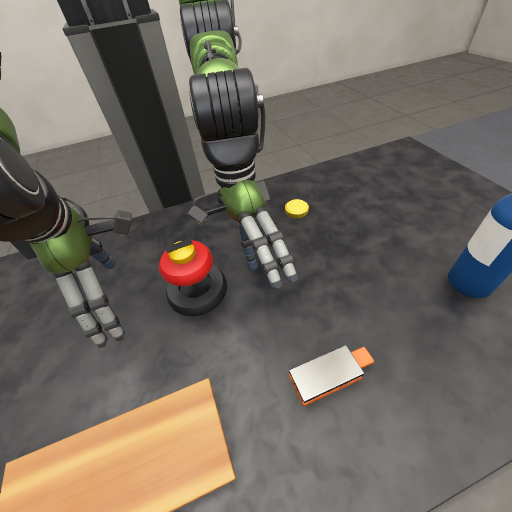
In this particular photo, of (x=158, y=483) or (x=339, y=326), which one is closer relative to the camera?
(x=158, y=483)

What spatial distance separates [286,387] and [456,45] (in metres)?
5.500

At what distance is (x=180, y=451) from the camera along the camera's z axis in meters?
0.335

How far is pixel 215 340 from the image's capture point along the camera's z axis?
44.0 cm

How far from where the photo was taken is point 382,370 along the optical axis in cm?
38.9

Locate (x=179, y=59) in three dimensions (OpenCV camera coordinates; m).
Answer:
(-0.788, -2.025, 2.875)

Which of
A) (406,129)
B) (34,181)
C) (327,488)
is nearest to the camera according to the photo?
(34,181)

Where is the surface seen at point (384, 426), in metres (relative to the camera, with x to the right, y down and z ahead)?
(0.159, 0.210, 0.344)

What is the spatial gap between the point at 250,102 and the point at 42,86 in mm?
3376

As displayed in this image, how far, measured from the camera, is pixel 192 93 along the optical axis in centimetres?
30.9

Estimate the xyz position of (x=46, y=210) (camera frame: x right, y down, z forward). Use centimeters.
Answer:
(-19.6, -4.2, 26.0)

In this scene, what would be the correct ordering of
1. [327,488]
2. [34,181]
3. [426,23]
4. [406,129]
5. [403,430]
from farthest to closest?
[426,23] → [406,129] → [403,430] → [327,488] → [34,181]

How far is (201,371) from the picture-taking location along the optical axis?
1.342 ft

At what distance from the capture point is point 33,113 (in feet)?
8.982

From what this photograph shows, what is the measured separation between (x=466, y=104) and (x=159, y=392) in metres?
3.796

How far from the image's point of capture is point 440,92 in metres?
3.122

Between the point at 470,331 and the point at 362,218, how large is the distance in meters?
0.282

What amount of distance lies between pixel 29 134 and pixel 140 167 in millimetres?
2765

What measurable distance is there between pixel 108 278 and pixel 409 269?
566 millimetres

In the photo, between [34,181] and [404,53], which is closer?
[34,181]

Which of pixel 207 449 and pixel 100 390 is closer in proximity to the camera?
pixel 207 449

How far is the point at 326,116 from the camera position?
2954 mm

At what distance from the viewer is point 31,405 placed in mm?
397
